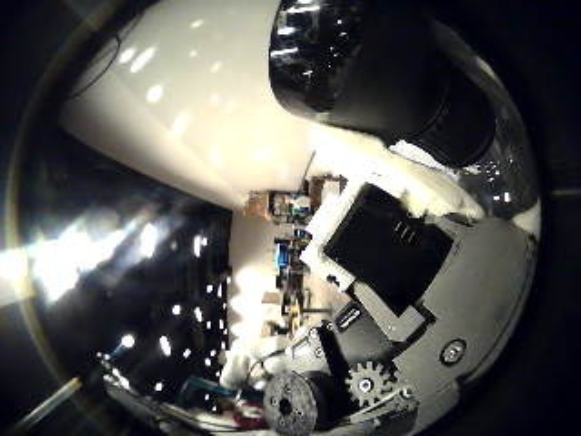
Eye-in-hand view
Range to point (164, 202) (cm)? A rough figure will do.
275 cm
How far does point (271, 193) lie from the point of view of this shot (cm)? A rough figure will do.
261 cm
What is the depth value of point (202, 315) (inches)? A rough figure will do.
149 in
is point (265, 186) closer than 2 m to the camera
no
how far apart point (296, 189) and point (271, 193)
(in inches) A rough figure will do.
20 in
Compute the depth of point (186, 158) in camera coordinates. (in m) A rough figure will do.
1.71 m
